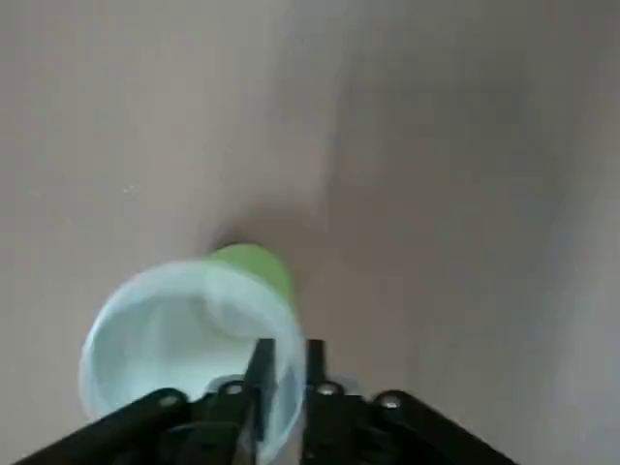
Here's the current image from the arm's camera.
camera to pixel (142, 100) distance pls Somewhere near 20.5 cm.
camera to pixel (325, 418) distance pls Somewhere near 9.2 cm.
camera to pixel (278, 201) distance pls Somewhere near 21.0 cm.
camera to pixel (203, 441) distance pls Somewhere near 7.9 cm.
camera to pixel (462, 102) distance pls Somewhere near 20.4 cm.
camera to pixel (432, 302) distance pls Somewhere near 21.3 cm.
